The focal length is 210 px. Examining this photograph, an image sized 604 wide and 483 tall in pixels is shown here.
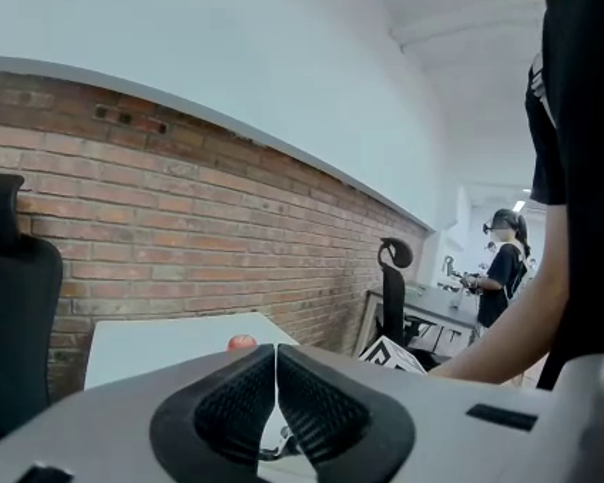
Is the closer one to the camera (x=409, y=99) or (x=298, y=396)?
(x=298, y=396)

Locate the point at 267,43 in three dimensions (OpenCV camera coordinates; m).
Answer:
(-0.106, -0.730, 0.616)

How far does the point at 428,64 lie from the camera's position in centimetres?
182.1

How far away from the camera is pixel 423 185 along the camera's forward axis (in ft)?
6.500

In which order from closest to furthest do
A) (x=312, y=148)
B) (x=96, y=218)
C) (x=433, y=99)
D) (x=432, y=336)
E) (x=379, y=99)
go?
(x=96, y=218) → (x=312, y=148) → (x=379, y=99) → (x=433, y=99) → (x=432, y=336)

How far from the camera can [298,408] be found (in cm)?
8.1

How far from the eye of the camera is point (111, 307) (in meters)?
0.515

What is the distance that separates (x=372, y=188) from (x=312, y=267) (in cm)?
58.5

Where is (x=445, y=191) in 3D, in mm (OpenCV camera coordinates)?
(1880, -638, 2571)

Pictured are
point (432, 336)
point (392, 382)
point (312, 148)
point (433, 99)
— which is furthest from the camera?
point (432, 336)

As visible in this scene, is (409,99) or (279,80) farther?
(409,99)

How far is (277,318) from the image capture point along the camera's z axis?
1.032m

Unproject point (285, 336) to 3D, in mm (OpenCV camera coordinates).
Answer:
(-54, 344, 737)

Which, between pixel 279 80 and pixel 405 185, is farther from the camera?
pixel 405 185

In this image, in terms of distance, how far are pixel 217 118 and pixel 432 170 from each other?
2336mm

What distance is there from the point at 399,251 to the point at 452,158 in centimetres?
228.8

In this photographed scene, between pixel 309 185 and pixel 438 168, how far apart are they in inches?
84.56

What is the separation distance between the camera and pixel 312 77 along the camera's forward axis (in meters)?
0.799

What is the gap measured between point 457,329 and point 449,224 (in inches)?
68.90

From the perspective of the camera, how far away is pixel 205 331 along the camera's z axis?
0.641 metres

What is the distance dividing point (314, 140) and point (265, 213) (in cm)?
36.8

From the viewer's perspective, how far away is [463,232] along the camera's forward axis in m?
3.619

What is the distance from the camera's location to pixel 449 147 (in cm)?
251.8
